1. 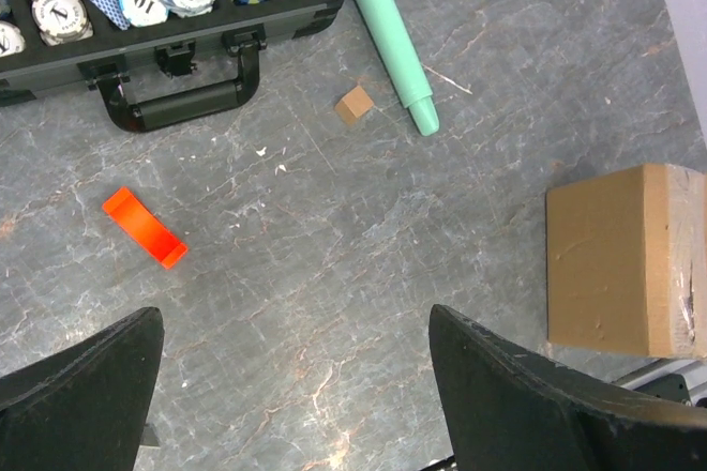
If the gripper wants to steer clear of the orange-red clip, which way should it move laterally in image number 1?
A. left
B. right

B

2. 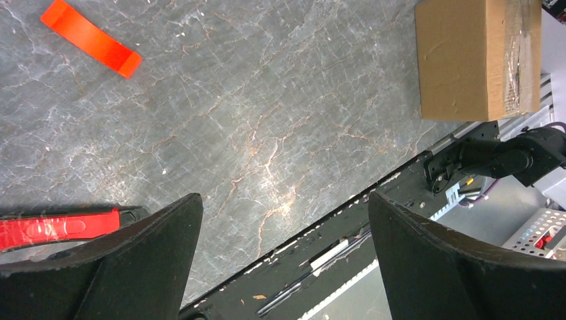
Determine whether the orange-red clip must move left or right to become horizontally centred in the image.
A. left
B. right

B

